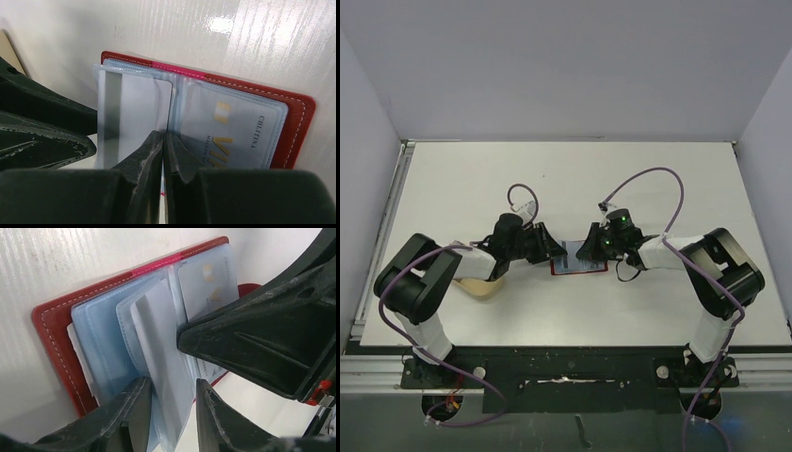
distance from camera to the pale grey card at column 164, row 354? Round it. Tell me briefly.
About 17 cm.
Euclidean distance, fingertips → the red wallet at column 53, row 327? Round it. Answer in a sentence.
I'd put it at 6 cm.
